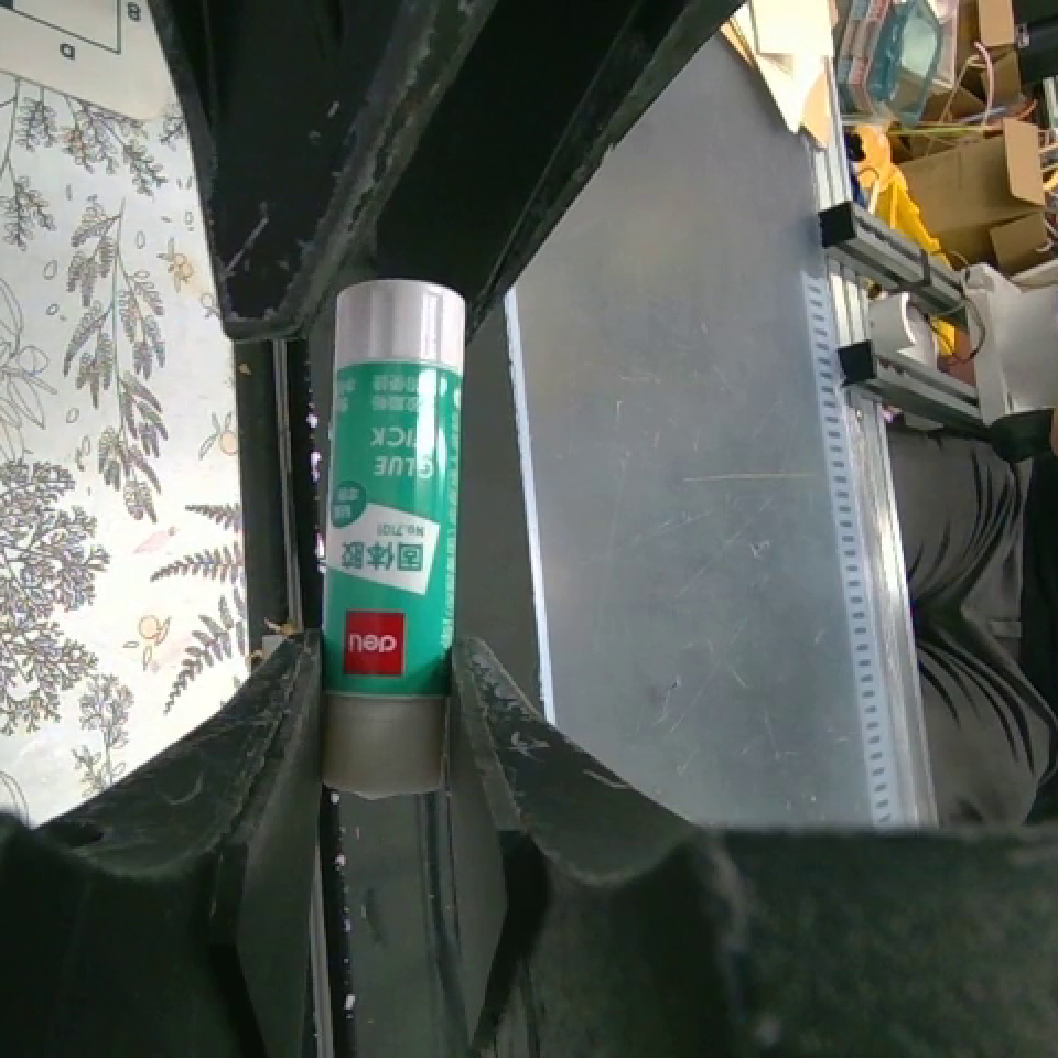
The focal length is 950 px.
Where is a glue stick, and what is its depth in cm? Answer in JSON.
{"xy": [391, 538], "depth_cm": 12.8}
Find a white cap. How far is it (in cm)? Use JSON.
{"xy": [397, 314], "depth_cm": 12.2}
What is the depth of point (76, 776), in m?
0.285
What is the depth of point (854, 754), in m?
0.643
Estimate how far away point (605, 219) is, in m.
0.522
